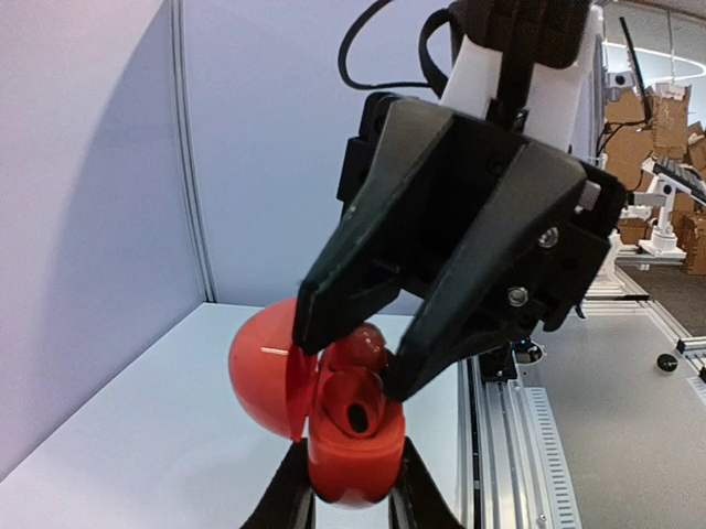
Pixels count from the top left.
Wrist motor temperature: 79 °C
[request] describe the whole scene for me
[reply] A black robot gripper on a white arm is reaching down to a glossy red object above a white tabletop, with black fingertips also visible at the bottom edge. Pale partition panels stand behind the table. On the right are metal rails, another white robot arm and some boxes.
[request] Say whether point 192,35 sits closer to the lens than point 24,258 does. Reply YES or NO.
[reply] NO
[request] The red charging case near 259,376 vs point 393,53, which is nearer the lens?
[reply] red charging case near 259,376
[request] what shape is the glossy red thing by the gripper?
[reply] It's rounded, with smooth curved surfaces.
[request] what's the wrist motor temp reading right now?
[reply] The wrist motor is at 79 °C.
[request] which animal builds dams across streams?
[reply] Beavers build dams across streams.
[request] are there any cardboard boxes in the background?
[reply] Yes, there are brown cardboard boxes stacked at the right.
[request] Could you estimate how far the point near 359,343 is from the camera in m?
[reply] 0.086
